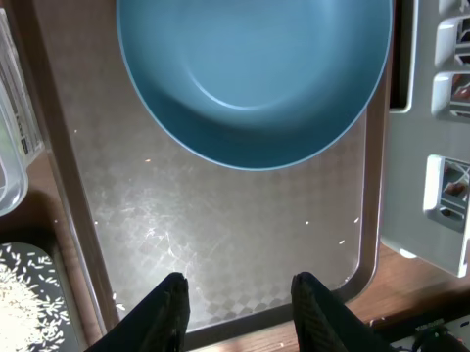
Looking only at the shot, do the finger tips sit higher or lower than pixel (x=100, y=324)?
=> higher
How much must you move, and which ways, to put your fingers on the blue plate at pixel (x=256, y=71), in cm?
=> right by 1.6 cm, then up by 3.3 cm, then forward by 21.4 cm
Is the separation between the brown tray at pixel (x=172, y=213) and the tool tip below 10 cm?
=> no
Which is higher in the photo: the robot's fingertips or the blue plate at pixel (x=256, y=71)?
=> the blue plate at pixel (x=256, y=71)
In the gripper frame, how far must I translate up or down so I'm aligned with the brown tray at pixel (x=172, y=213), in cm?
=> down by 8.7 cm
